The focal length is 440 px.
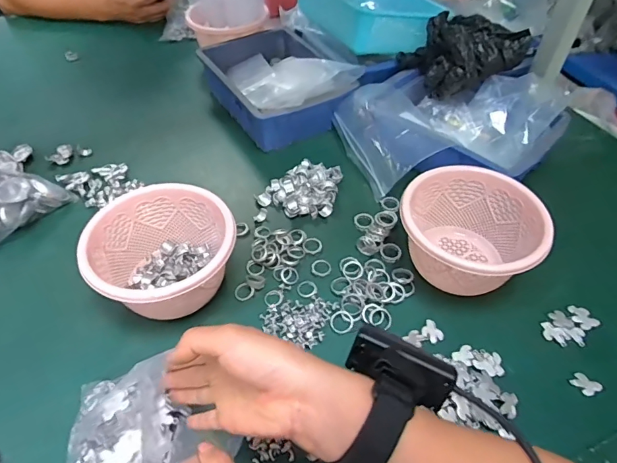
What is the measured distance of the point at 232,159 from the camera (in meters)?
0.666

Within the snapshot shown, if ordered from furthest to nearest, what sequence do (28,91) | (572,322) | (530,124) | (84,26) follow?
(84,26) → (28,91) → (530,124) → (572,322)

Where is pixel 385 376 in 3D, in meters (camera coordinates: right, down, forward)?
(0.048, 0.091, 0.273)

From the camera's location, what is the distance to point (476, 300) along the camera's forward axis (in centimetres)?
49.4

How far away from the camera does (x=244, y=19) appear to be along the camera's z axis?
0.765 meters

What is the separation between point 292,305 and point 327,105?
1.093ft

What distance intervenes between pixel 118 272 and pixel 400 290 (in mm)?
313

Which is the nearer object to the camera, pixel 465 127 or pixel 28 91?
pixel 465 127

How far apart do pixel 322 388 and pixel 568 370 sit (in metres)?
0.311

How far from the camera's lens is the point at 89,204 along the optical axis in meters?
0.585

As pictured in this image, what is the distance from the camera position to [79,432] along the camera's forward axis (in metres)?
0.373

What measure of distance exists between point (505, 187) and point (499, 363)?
0.637 ft

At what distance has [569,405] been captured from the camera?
0.417 meters

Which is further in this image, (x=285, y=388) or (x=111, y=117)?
(x=111, y=117)

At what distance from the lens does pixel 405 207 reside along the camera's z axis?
45.9 cm

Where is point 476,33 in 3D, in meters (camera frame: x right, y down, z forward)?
(0.240, -0.284, 0.627)

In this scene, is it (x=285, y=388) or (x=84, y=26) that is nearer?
(x=285, y=388)

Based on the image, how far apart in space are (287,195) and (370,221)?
4.49 inches

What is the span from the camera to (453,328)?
463mm

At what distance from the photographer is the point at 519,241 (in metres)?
0.490

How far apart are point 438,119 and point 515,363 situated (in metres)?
0.396

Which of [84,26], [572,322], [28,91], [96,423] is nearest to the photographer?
[96,423]

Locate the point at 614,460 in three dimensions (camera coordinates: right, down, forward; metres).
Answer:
(0.266, 0.199, 0.383)
